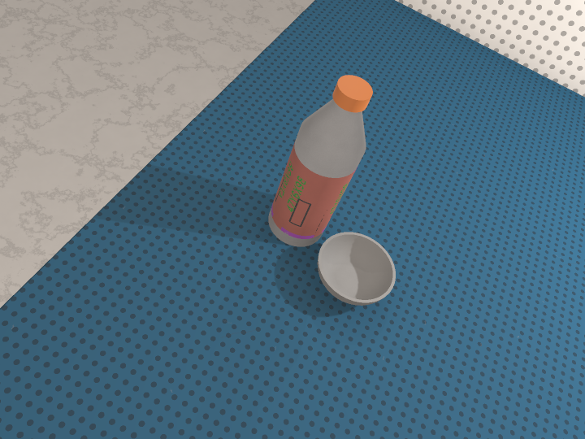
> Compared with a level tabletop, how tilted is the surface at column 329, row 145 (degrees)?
~65°
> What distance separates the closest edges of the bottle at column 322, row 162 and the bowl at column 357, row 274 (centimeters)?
~1.3 cm
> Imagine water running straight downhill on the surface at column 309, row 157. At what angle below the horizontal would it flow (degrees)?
~90°
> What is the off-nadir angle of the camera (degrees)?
~39°
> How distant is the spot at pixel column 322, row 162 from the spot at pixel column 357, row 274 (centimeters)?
~14.8 cm
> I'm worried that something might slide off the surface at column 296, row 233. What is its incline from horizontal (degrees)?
~90°
